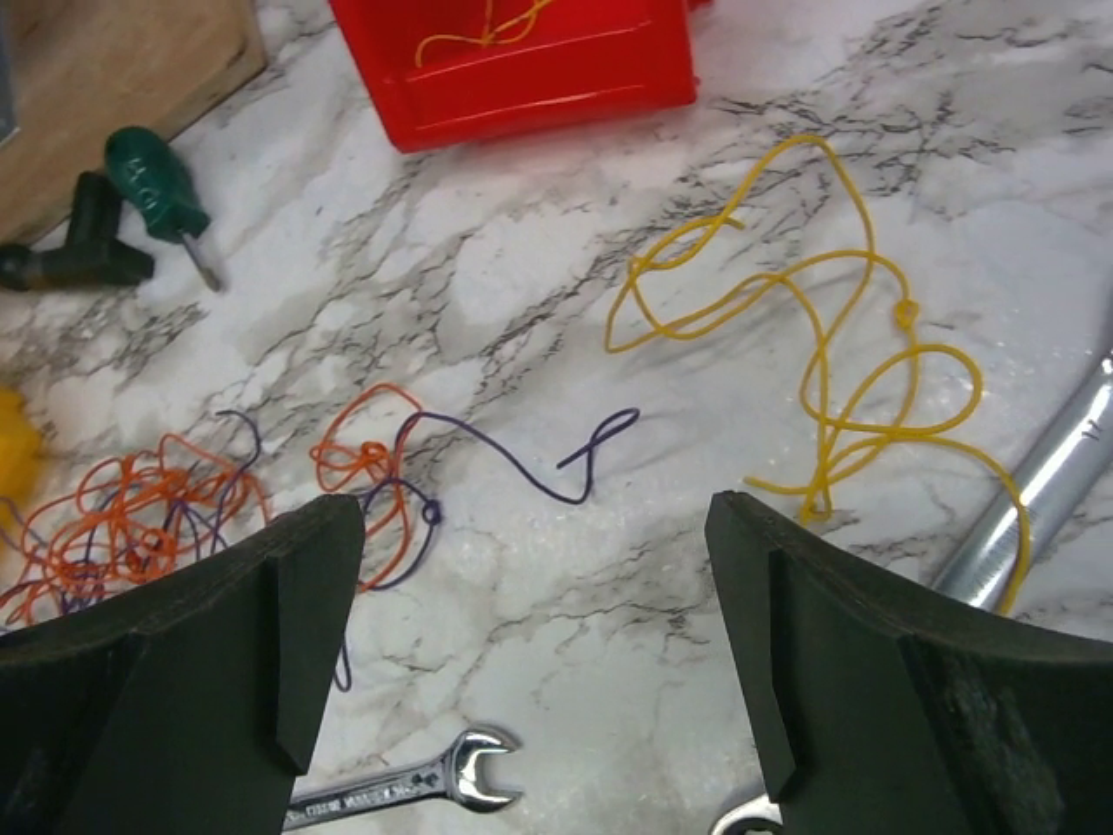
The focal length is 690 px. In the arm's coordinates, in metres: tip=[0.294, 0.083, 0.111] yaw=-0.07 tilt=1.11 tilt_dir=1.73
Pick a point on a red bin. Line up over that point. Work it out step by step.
Red bin: at (597, 60)
Going straight down, the gripper lands at: (659, 526)
Offset right in the image ≈ -0.002 m
Offset up in the image ≈ 0.150 m
Image right, in the arm's axes = (cos(yaw), sin(yaw)) = (cos(-0.07), sin(-0.07)) = (0.998, -0.070)
Image up, in the arm's axes = (-sin(yaw), cos(yaw)) = (0.070, 0.998)
Move = offset right * image right + offset up * image up = -0.002 * (0.998, -0.070) + 0.150 * (0.070, 0.998) = (0.009, 0.150) m
Target = tip + move = (0.294, 0.083) + (0.009, 0.150) = (0.303, 0.233) m
Distance to move = sqrt(0.009^2 + 0.150^2) = 0.150 m
Lined up before moving (within 0.02 m)? 0.150 >= 0.02, so no
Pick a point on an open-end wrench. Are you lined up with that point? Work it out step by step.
Open-end wrench: at (449, 774)
Going straight down, the gripper lands at: (659, 526)
Offset right in the image ≈ -0.083 m
Offset up in the image ≈ -0.089 m
Image right, in the arm's axes = (cos(yaw), sin(yaw)) = (cos(-0.07), sin(-0.07)) = (0.998, -0.070)
Image up, in the arm's axes = (-sin(yaw), cos(yaw)) = (0.070, 0.998)
Move = offset right * image right + offset up * image up = -0.083 * (0.998, -0.070) + (-0.089) * (0.070, 0.998) = (-0.089, -0.083) m
Target = tip + move = (0.294, 0.083) + (-0.089, -0.083) = (0.205, 0.000) m
Distance to move = sqrt((-0.089)^2 + (-0.083)^2) = 0.122 m
Lined up (within 0.02 m)? 0.122 >= 0.02, so no
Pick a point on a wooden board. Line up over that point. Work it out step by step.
Wooden board: at (98, 65)
Going straight down, the gripper lands at: (659, 526)
Offset right in the image ≈ -0.306 m
Offset up in the image ≈ 0.262 m
Image right, in the arm's axes = (cos(yaw), sin(yaw)) = (cos(-0.07), sin(-0.07)) = (0.998, -0.070)
Image up, in the arm's axes = (-sin(yaw), cos(yaw)) = (0.070, 0.998)
Move = offset right * image right + offset up * image up = -0.306 * (0.998, -0.070) + 0.262 * (0.070, 0.998) = (-0.287, 0.283) m
Target = tip + move = (0.294, 0.083) + (-0.287, 0.283) = (0.007, 0.366) m
Distance to move = sqrt((-0.287)^2 + 0.283^2) = 0.403 m
Lined up before moving (within 0.02 m)? 0.403 >= 0.02, so no
